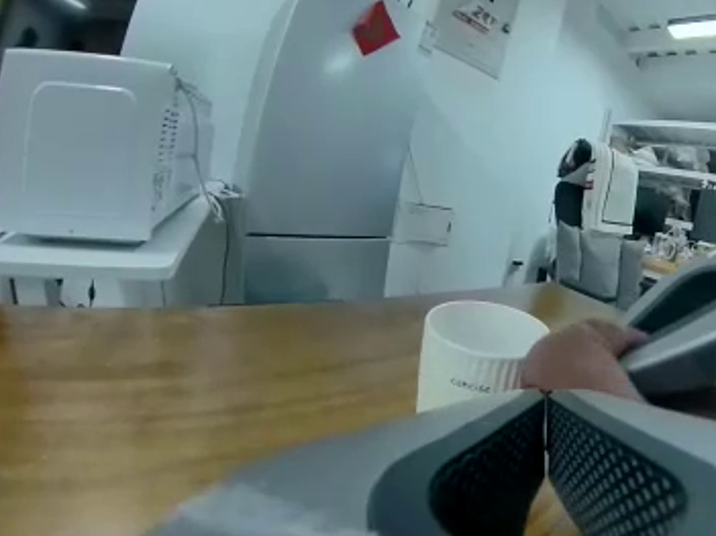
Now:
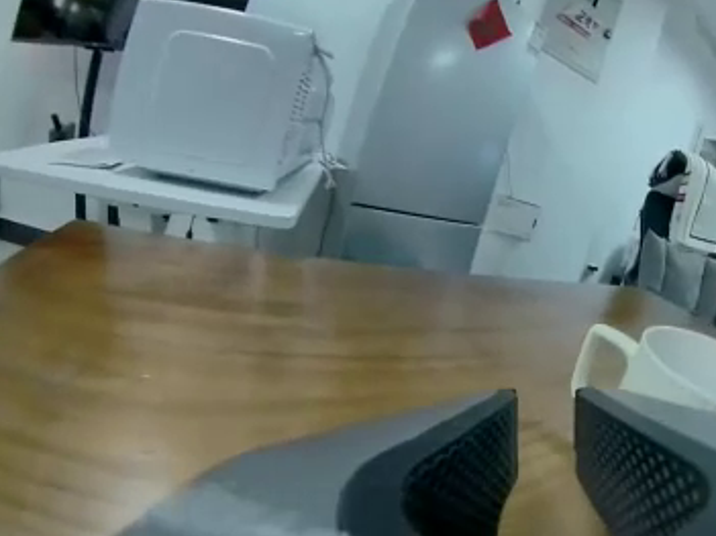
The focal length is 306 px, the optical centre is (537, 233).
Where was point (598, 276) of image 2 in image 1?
[524, 270]
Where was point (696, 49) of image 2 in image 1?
[599, 38]
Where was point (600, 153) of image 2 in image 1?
[509, 149]
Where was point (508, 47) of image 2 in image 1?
[398, 50]
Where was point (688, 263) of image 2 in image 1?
[603, 248]
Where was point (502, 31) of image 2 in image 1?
[390, 34]
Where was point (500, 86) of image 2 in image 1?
[395, 91]
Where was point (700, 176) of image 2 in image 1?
[606, 162]
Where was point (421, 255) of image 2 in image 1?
[330, 278]
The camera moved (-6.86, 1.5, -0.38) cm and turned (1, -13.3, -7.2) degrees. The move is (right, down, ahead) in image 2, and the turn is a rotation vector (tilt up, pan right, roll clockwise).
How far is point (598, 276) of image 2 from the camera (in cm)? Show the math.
Match in image 1: (524, 270)
Lens distortion: small
With the camera's turn undone = (524, 270) rotated by (-1, 13.3, 7.2) degrees = (591, 279)
Shift in x = 591 - 598 = -7 px, too small to triangulate
Depth by eye ~ 231.5 cm
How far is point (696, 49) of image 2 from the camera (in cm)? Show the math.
Match in image 1: (599, 38)
Lens distortion: too large to triangulate
Depth by eye ~ 232.3 cm
